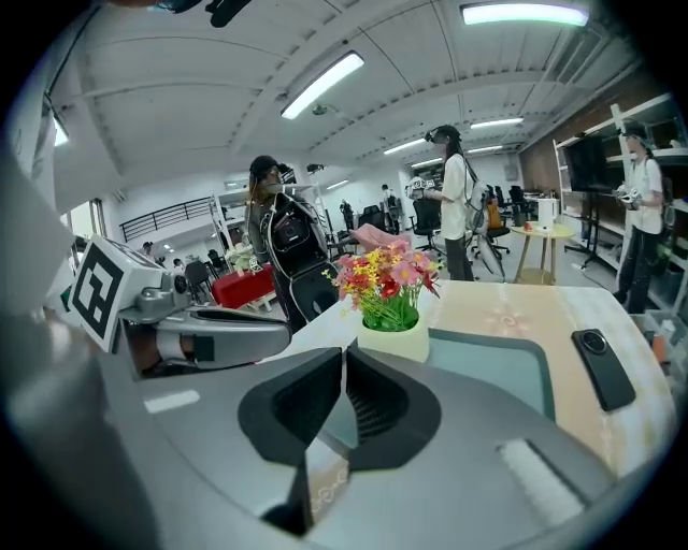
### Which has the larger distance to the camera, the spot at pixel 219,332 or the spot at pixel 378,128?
The spot at pixel 378,128.

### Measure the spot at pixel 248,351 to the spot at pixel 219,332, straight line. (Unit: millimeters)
27 mm.

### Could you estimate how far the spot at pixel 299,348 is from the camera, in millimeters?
349 mm.

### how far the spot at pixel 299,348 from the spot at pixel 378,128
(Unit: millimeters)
4387 mm.

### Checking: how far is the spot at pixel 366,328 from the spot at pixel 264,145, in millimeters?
3833 mm.

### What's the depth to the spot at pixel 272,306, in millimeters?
2401 mm.

